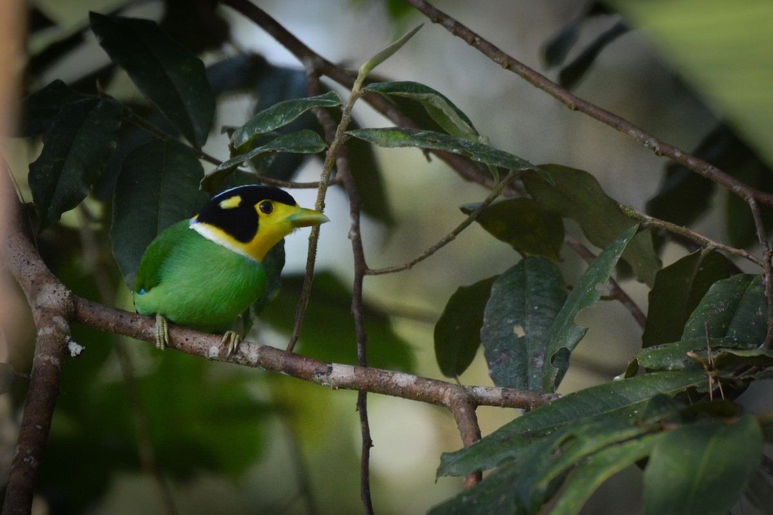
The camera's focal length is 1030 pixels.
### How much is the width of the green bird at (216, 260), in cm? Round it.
5 centimeters

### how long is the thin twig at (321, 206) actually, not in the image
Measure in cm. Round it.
10 centimeters

